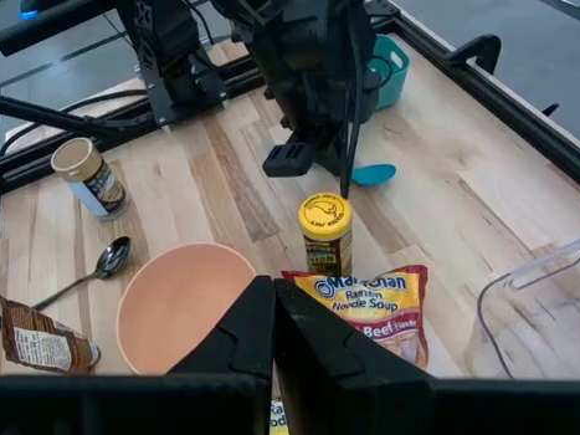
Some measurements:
<question>Which side of the frame should the arm head for if it wants to avoid the orange bowl at (184, 287): right or left?</question>
<answer>right</answer>
<question>Would the orange bowl at (184, 287) survive a crop that discards the right half of the image?</question>
<answer>yes</answer>
